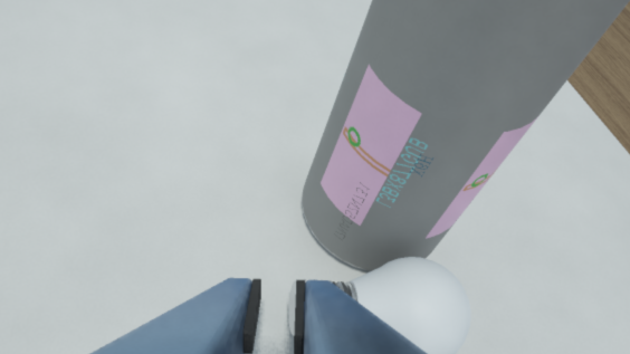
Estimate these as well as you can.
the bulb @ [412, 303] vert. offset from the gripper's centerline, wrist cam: down by 9 mm
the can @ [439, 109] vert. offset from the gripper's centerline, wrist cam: up by 46 mm
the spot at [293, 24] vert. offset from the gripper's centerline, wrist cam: up by 58 mm
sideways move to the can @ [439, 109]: right by 39 mm
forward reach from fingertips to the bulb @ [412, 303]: 9 mm
